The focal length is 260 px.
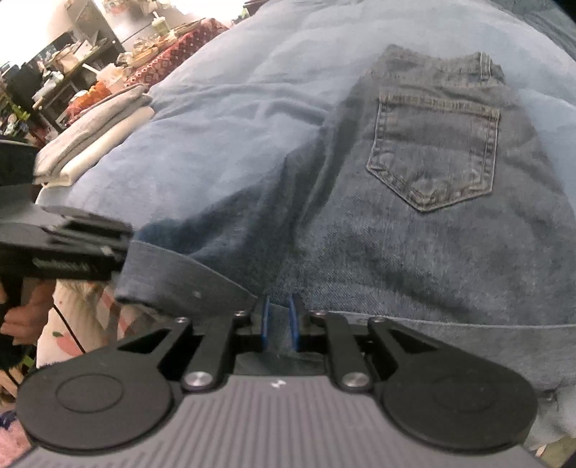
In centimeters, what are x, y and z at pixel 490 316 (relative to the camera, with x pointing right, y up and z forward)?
(11.3, -4.2, 10.3)

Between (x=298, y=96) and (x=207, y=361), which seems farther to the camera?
(x=298, y=96)

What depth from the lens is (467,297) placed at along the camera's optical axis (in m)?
0.114

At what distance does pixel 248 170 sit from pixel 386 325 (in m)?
0.186

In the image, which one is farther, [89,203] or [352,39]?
[352,39]

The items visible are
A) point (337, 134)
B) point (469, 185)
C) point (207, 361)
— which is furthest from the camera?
point (337, 134)

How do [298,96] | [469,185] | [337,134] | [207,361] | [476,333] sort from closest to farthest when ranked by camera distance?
1. [207,361]
2. [476,333]
3. [469,185]
4. [337,134]
5. [298,96]

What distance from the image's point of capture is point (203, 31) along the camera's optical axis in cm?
122.5

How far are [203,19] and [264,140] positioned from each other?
1624 mm

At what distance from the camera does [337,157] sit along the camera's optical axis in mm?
203

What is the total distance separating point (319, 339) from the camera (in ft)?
0.287

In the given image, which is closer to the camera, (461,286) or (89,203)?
(461,286)

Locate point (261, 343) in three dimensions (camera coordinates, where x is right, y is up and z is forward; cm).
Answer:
(-0.6, -3.8, 8.9)

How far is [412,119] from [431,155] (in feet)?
0.159

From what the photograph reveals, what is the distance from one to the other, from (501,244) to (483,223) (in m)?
0.019

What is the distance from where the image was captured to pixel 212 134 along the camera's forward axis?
300 millimetres

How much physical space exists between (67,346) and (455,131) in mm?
503

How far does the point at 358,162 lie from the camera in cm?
19.1

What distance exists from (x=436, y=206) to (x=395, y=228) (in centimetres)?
3.4

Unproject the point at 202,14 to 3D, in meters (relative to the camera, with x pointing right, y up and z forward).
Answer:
(-0.669, 1.984, 1.714)

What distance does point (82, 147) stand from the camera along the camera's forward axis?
0.331m

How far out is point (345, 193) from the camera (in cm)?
18.1

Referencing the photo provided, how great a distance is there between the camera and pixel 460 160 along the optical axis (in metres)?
0.159
